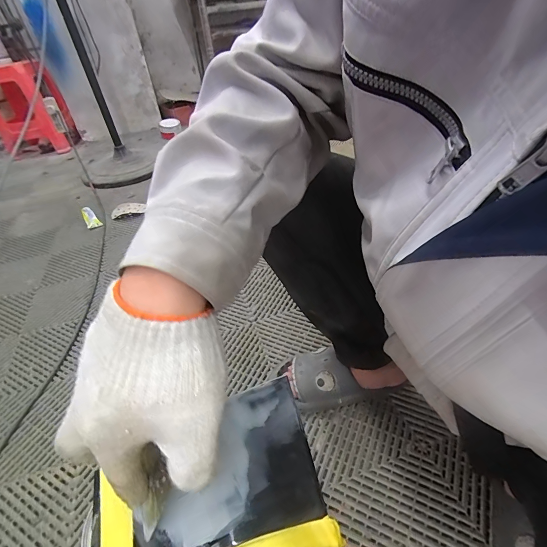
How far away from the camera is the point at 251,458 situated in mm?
257

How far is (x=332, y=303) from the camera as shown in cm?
49.5

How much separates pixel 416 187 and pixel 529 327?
0.10 metres

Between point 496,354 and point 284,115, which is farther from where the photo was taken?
point 284,115

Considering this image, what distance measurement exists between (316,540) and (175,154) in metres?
0.29

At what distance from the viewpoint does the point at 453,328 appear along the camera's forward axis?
177 mm

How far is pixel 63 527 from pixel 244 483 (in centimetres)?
47.5

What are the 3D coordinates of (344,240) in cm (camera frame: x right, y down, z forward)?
(10.2, -4.7, 46.8)

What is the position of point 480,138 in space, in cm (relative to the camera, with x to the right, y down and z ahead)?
(10.3, -6.7, 16.2)

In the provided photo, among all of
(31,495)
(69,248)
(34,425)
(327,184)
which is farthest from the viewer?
(69,248)

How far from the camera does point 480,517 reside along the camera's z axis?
47.8 cm

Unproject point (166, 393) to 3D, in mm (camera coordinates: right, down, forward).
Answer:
(-57, 64, 174)

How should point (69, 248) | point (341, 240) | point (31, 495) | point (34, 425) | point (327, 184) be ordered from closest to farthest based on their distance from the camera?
point (327, 184), point (341, 240), point (31, 495), point (34, 425), point (69, 248)

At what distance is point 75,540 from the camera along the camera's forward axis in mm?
501

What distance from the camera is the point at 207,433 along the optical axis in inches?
6.92

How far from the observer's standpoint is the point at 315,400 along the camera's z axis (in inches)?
24.14

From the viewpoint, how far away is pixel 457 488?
1.669ft

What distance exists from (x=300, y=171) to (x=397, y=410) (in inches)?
20.86

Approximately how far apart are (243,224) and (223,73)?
126 millimetres

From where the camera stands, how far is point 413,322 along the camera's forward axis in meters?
0.20

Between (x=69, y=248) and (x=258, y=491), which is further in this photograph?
(x=69, y=248)

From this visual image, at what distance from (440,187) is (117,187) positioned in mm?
1457

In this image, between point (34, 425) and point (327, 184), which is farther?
point (34, 425)
